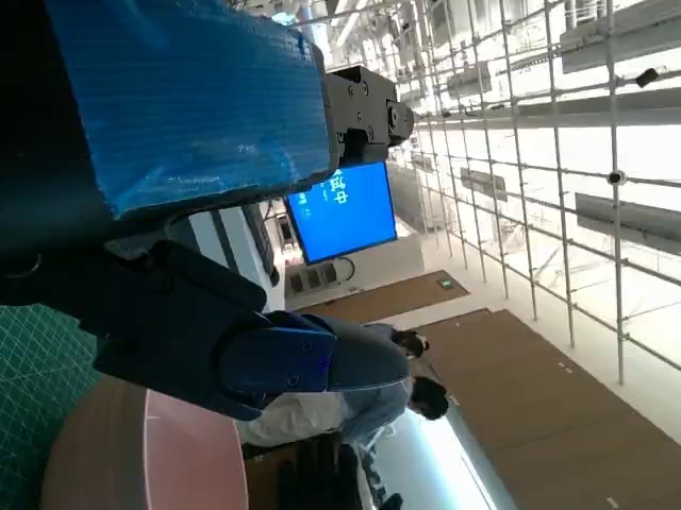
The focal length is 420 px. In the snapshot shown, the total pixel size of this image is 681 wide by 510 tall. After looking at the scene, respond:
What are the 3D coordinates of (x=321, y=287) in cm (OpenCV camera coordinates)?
(-14.9, 26.2, 365.6)

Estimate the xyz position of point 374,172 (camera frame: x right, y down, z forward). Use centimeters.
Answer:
(10.3, -25.0, 122.9)

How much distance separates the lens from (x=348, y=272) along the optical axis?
3.658 meters

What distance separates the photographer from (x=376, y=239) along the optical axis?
4.414ft

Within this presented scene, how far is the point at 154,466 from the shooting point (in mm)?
286

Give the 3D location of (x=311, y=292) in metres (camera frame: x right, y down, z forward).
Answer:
(-0.242, 0.308, 3.651)

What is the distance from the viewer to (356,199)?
4.128 ft

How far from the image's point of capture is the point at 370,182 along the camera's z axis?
124.0cm

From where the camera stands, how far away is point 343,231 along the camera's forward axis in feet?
4.273

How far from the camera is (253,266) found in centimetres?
109.6

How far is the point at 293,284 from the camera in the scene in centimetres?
364.2

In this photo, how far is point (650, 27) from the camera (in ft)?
5.982
